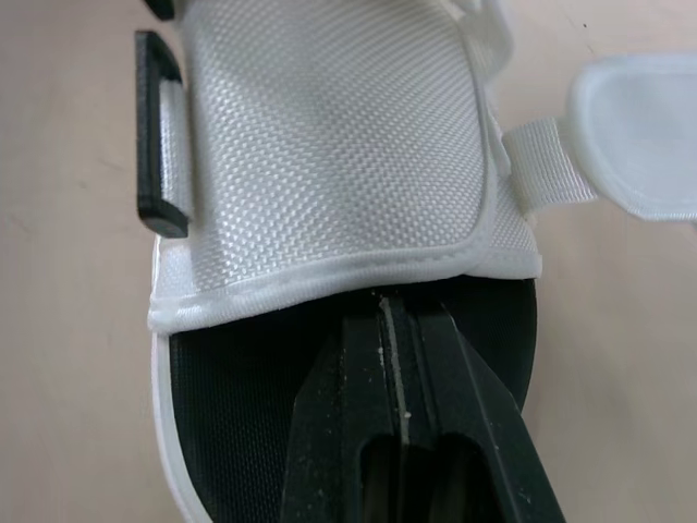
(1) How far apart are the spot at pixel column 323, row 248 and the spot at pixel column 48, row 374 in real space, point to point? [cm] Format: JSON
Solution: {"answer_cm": 7.9}
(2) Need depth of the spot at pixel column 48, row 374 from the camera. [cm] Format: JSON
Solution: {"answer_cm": 10.3}
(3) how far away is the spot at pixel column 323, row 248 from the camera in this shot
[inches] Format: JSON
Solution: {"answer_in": 3.0}
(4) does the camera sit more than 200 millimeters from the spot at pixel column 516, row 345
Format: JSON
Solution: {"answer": false}
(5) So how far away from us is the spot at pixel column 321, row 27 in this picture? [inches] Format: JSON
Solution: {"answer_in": 3.5}
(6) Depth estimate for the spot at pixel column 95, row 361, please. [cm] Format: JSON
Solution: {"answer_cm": 10.6}
